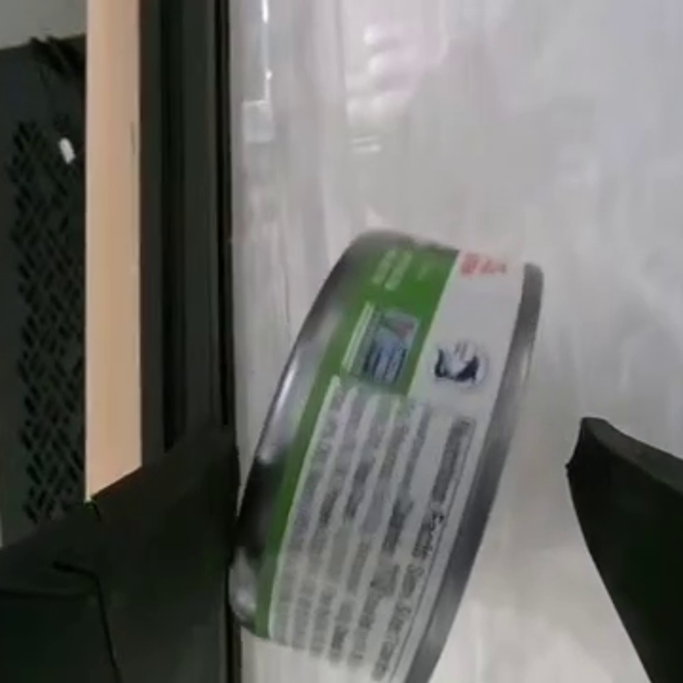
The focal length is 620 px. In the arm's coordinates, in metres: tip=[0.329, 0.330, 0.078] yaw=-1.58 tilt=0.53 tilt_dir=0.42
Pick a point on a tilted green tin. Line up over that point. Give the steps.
Tilted green tin: at (386, 465)
Spot straight below the gripper: (402, 455)
Error right in the picture ≈ 0.001 m
Error up in the picture ≈ 0.000 m
Picture right, in the arm's axes = (cos(yaw), sin(yaw)) = (cos(-1.58), sin(-1.58)) = (-0.009, -1.000)
Picture up, in the arm's axes = (-sin(yaw), cos(yaw)) = (1.000, -0.009)
Move = error right × picture right + error up × picture up = 0.001 × (-0.009, -1.000) + 0.000 × (1.000, -0.009) = (0.000, -0.001) m
New position = tip + move = (0.329, 0.330) + (0.000, -0.001) = (0.329, 0.329) m
Distance to move = √(0.000² + (-0.001)²) = 0.001 m
Already lined up (within 0.02 m)? 0.001 < 0.02, so yes
